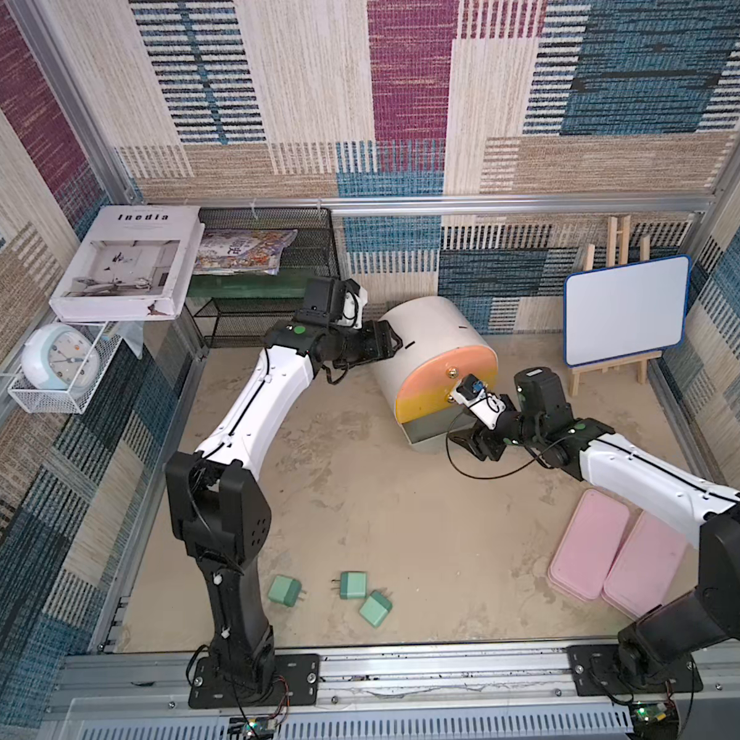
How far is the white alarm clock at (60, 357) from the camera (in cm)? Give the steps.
Opposite edges: (60, 324), (60, 390)
Real size ≈ 9.5 cm
Size in the image = 390 - 324 = 66 px
Focal length ≈ 470 px
Distance from the camera = focal length × real size / size in the image = 470 × 9.5 / 66 = 67.7 cm
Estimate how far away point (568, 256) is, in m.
1.097
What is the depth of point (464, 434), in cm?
77.5
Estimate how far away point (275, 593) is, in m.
0.822
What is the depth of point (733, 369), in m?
0.950
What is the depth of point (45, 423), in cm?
74.1
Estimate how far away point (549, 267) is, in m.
1.118
